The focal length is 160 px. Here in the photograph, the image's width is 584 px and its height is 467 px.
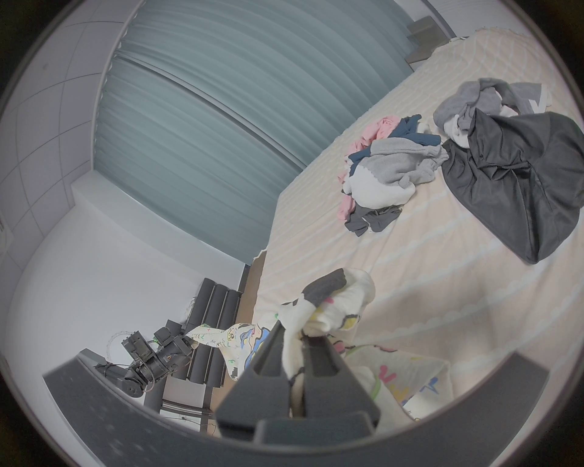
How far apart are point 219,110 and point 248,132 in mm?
322

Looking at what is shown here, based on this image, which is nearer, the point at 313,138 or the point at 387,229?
the point at 387,229

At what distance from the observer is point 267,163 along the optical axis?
137.9cm

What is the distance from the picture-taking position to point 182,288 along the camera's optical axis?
5.932ft

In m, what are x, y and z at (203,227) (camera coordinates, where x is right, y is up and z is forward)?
(-1.157, 0.081, 1.887)

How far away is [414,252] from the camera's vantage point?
0.259 m

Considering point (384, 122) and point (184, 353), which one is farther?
point (384, 122)

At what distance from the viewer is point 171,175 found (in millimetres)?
1407

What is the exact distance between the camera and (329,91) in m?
0.935

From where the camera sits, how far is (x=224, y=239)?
2.034 meters

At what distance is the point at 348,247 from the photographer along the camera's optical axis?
0.416m

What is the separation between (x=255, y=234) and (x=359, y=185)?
69.51 inches

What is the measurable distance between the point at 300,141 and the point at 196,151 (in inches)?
39.35

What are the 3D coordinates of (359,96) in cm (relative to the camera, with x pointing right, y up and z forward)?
(53.5, 108.4, 93.5)

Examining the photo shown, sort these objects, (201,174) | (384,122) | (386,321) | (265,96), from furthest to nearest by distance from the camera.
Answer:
(201,174)
(265,96)
(384,122)
(386,321)

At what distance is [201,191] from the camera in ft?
5.127

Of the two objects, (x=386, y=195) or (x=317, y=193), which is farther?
(x=317, y=193)

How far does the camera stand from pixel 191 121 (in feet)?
3.509

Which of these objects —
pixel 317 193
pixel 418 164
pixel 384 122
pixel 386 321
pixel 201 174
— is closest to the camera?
pixel 386 321

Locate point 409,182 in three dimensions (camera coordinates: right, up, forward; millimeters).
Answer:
(260, 112, 288)

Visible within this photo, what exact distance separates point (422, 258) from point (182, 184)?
6.611 ft

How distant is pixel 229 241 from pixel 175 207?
0.842 metres

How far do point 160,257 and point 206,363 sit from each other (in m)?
1.366
